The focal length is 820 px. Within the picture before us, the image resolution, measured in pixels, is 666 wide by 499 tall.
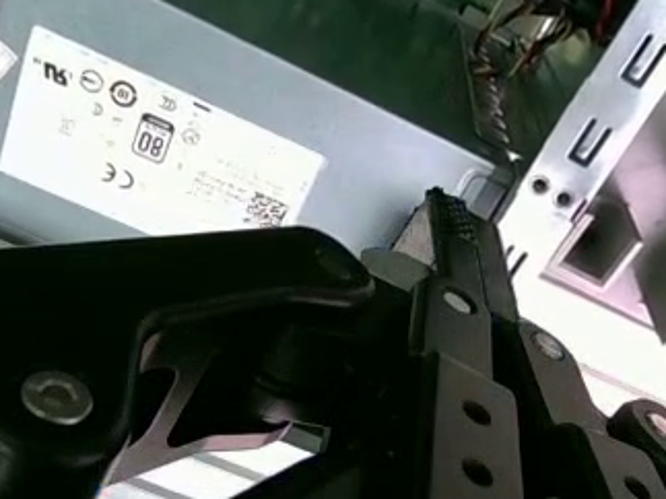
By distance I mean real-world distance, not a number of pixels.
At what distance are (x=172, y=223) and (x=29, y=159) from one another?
40 mm

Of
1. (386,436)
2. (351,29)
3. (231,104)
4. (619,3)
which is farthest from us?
(351,29)

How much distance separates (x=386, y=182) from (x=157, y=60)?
0.06m

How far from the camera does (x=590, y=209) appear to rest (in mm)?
365

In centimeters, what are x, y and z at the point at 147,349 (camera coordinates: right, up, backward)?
(-2.0, -1.1, -9.1)

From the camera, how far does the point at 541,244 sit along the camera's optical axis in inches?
8.03

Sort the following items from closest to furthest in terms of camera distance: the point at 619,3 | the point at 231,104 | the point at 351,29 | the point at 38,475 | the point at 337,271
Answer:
1. the point at 38,475
2. the point at 337,271
3. the point at 619,3
4. the point at 231,104
5. the point at 351,29

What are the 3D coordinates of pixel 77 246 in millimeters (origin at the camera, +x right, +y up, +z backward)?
(-30, 0, -99)

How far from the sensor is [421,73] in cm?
24.8

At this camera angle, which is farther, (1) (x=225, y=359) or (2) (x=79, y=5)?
(2) (x=79, y=5)

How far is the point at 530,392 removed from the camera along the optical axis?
0.11 metres

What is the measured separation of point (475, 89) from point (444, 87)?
1.5 centimetres

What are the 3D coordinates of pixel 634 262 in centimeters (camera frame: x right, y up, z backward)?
(14.7, -0.6, -38.9)

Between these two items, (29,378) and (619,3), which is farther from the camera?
(619,3)

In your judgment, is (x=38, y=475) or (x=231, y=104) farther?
(x=231, y=104)

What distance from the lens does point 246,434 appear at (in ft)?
0.38

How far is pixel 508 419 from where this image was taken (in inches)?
3.70

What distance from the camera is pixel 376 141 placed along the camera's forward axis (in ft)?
0.69

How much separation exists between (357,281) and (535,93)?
180mm

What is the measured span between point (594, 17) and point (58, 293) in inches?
5.85

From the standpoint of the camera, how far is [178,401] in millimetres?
102

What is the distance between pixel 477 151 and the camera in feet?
0.69
